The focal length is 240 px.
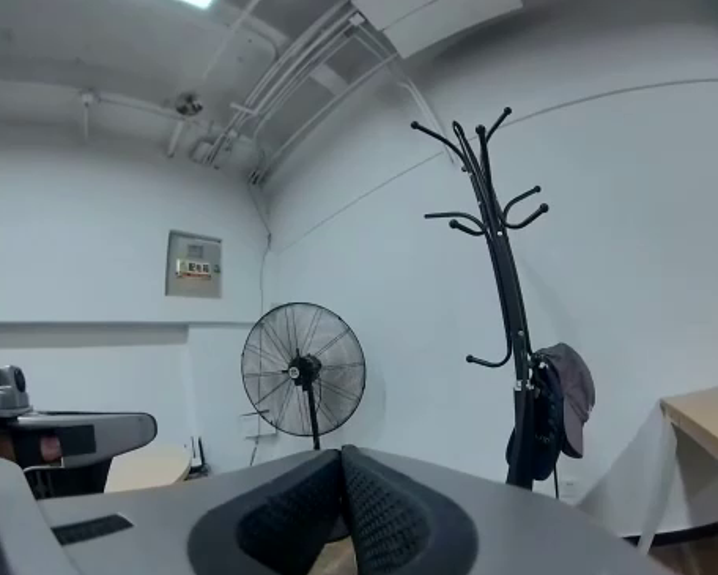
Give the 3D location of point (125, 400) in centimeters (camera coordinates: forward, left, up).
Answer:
(117.7, 175.2, -77.8)

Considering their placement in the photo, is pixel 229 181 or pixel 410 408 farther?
pixel 229 181

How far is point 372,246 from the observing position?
1614 mm

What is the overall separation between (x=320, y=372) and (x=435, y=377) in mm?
677

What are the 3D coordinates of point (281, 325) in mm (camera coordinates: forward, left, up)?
(1393, 474, -223)

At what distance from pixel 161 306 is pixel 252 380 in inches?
41.27

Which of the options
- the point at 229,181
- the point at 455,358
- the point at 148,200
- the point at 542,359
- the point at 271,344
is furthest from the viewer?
the point at 229,181

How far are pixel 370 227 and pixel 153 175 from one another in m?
2.021

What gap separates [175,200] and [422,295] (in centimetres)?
222.8

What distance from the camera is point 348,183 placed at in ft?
5.996

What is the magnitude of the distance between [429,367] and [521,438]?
0.802 m

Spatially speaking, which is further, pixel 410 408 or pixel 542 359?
pixel 410 408

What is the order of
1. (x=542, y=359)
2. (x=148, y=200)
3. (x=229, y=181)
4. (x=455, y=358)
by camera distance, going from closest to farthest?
(x=542, y=359)
(x=455, y=358)
(x=148, y=200)
(x=229, y=181)

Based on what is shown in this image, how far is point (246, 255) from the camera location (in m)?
2.231

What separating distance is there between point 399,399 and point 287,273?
1.462m

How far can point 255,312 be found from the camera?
2.140m

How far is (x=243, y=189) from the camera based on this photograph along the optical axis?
2.420m

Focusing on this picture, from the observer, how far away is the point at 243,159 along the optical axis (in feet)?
7.605

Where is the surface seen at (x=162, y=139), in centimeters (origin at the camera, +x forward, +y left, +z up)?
(176.9, 182.9, 153.1)

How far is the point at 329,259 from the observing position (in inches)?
72.31

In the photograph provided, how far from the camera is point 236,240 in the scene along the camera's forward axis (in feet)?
7.212

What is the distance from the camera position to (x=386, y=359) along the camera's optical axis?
4.651 feet

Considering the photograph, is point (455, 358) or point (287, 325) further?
point (287, 325)
